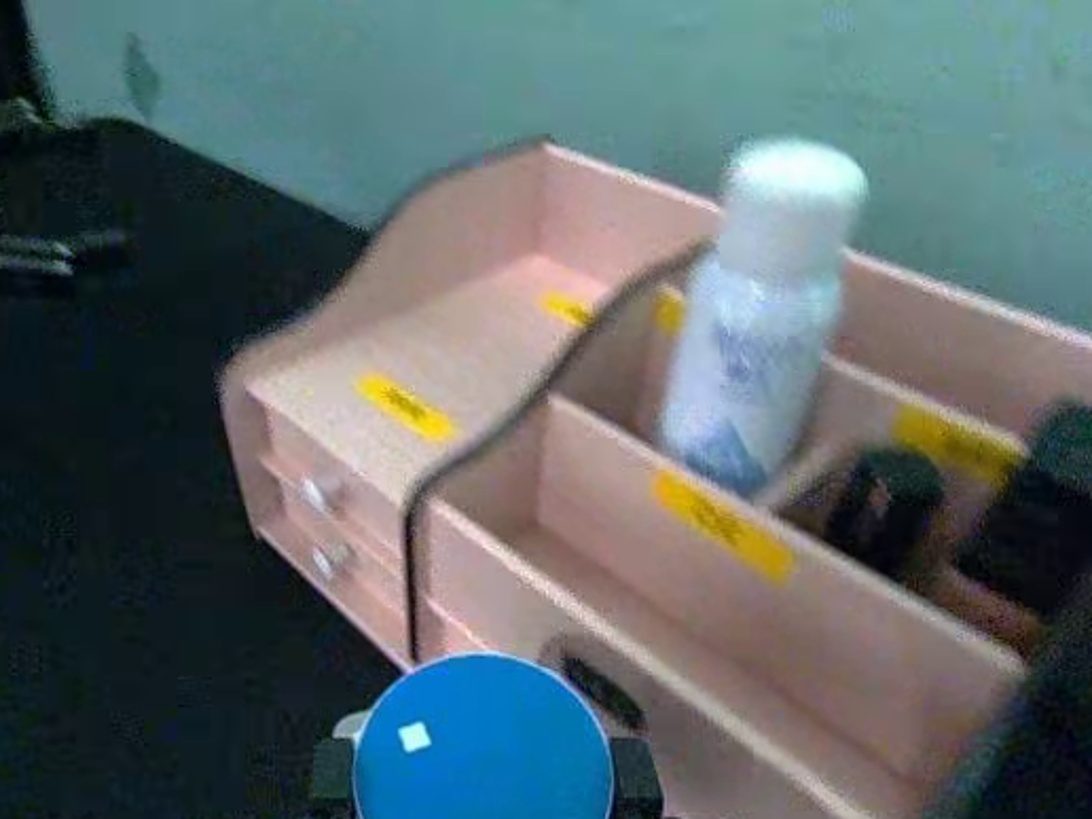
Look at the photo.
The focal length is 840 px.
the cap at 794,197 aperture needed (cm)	3.4
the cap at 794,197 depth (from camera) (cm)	21.3
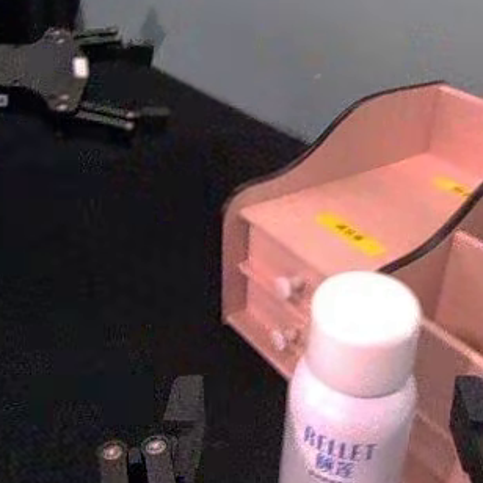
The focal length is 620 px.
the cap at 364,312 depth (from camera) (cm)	19.5
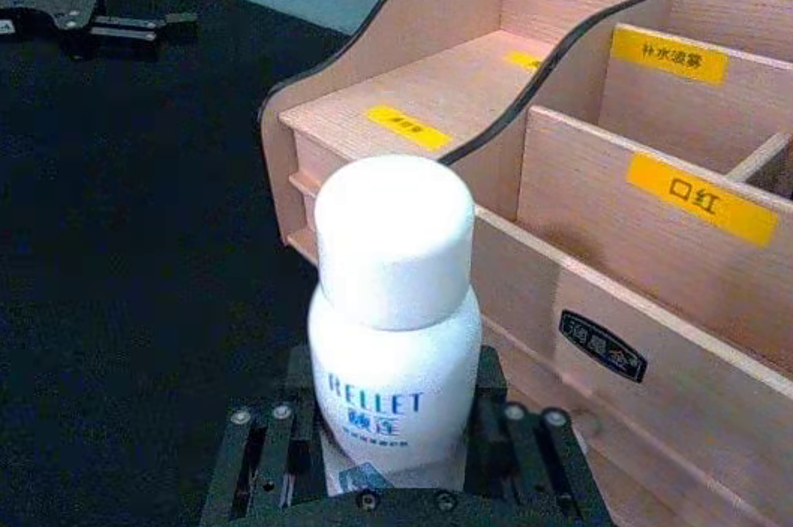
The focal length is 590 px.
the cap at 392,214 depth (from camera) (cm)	11.2
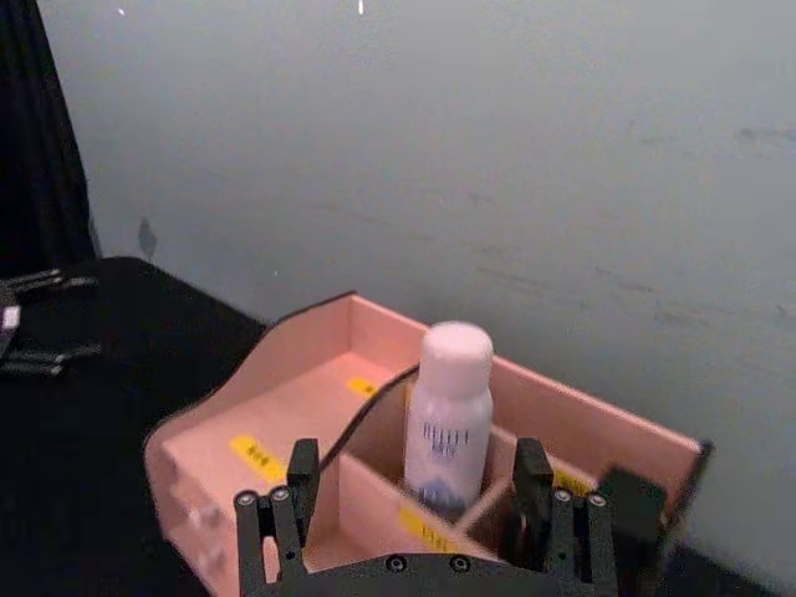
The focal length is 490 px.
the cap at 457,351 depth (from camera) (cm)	23.3
